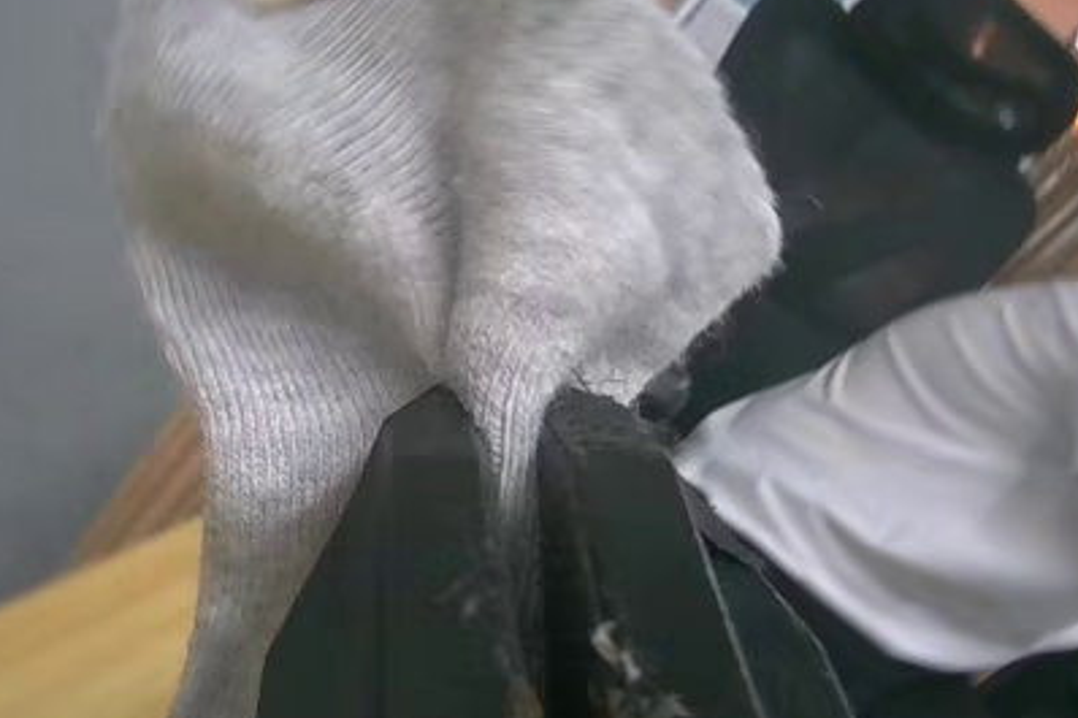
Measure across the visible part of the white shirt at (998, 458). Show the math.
Actual size ≈ 29.9 cm
Edges: (958, 299), (1047, 648)
Apparent size = √((1047 - 958)² + (648 - 299)²) = 360 px
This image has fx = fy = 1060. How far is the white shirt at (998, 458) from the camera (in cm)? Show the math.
Distance = focal length × actual size / apparent size = 1060 × 29.9 / 360 = 88.0 cm
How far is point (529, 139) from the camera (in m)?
0.10
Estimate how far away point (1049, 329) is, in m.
0.83
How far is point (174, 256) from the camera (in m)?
0.11
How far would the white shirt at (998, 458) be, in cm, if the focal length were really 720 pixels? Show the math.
Distance = focal length × actual size / apparent size = 720 × 29.9 / 360 = 59.8 cm
